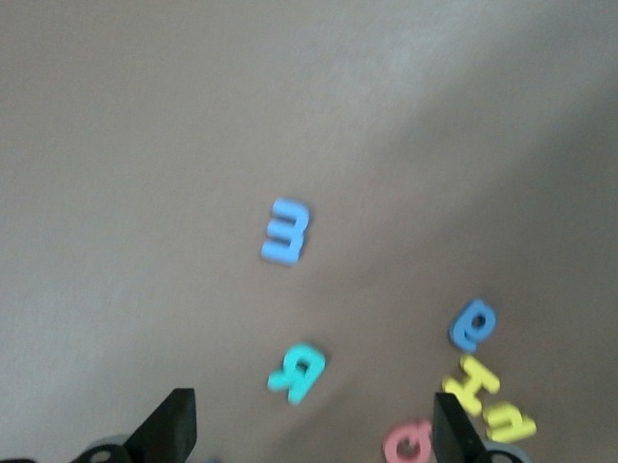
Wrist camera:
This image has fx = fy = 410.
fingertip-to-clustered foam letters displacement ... right by 2.1 inches, down by 3.2 inches, forward by 4.6 inches
